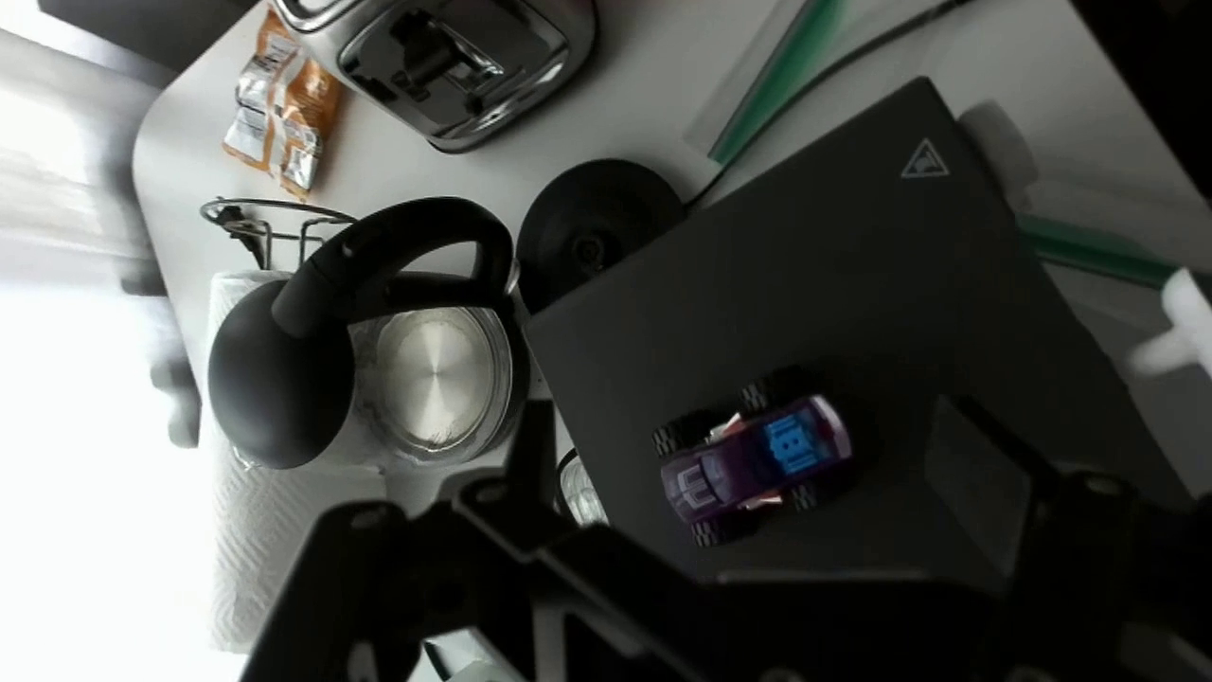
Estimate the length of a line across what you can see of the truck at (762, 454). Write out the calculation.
True span ≈ 6.8 cm
Opposite edges: (668, 499), (841, 418)
Span in the image = √((841 − 668)² + (499 − 418)²) = 191 px
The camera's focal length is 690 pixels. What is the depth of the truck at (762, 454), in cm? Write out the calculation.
Distance from the camera = focal length × true span / span in the image = 690 × 6.8 / 191 = 24.6 cm
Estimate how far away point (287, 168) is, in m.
0.642
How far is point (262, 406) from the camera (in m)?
0.405
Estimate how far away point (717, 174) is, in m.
0.497
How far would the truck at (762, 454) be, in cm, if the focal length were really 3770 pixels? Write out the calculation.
Distance from the camera = focal length × true span / span in the image = 3770 × 6.8 / 191 = 134.2 cm
